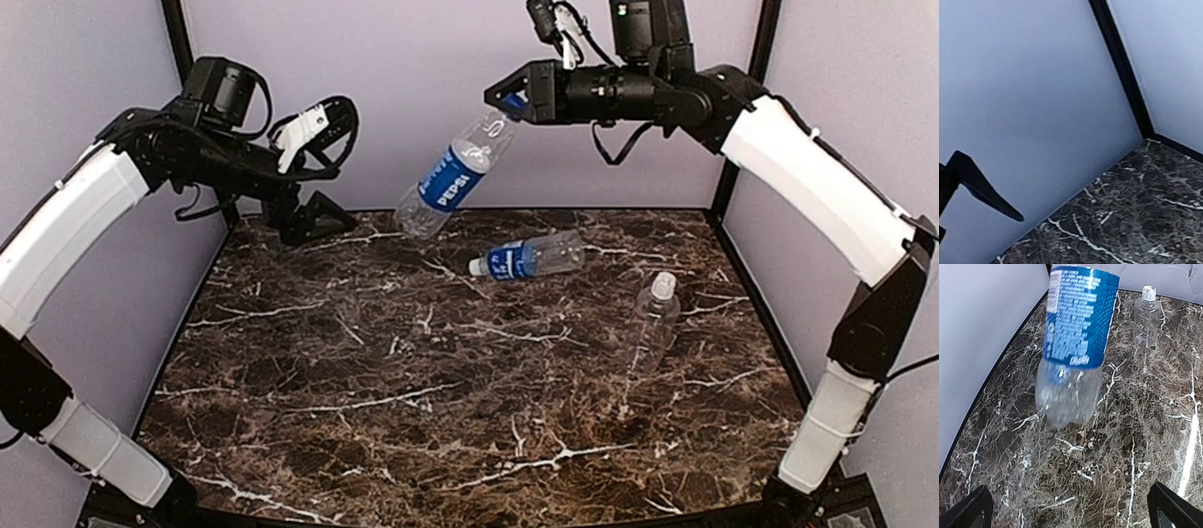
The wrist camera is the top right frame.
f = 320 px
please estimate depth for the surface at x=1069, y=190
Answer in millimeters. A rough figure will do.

865

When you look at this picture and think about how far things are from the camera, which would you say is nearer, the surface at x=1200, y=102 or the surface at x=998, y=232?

surface at x=1200, y=102

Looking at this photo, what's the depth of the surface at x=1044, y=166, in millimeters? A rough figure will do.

808

